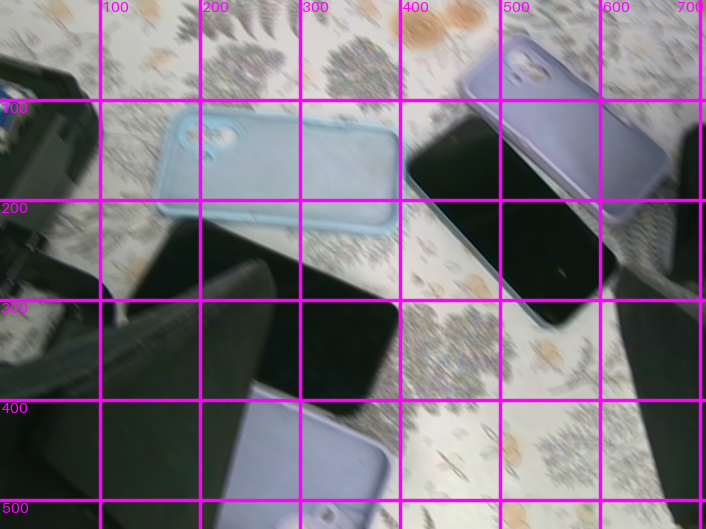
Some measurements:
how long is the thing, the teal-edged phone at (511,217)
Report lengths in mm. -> 145
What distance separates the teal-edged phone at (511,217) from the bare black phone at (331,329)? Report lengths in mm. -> 136
